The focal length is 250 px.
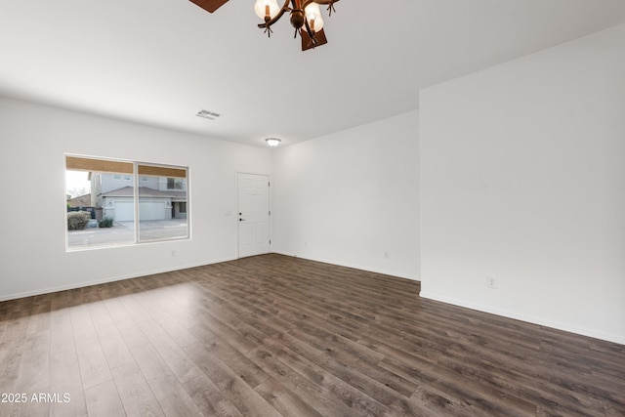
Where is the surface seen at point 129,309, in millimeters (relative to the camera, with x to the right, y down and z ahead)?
(-2342, 1287, 3141)

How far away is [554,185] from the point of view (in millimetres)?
2551

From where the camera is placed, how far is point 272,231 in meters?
6.87

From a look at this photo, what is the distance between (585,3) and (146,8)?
11.5 ft

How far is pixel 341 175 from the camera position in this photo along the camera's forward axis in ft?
17.4

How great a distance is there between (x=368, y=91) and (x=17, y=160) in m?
5.09

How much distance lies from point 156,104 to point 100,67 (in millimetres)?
950

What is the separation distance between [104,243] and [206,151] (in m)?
2.55

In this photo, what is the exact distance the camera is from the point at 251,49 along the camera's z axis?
2.46 metres

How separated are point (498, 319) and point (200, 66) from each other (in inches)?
171

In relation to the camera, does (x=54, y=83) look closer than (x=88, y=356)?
No

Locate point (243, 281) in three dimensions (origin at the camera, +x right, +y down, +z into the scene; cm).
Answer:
(-118, 126, 422)

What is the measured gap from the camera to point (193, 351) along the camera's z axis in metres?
2.21

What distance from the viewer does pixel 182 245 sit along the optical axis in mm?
5113

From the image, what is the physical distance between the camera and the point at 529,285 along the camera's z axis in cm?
268

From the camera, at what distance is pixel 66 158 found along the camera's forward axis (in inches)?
156

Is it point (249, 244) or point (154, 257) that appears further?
point (249, 244)

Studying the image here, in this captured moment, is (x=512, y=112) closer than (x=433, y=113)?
Yes

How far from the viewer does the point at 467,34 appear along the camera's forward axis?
7.61ft

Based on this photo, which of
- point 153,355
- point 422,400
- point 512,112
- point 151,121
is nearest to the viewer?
point 422,400

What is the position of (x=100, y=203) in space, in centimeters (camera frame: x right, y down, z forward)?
(-373, -9, 432)

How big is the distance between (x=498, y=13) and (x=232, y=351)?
12.2 feet

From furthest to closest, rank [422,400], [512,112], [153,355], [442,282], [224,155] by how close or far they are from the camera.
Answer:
1. [224,155]
2. [442,282]
3. [512,112]
4. [153,355]
5. [422,400]
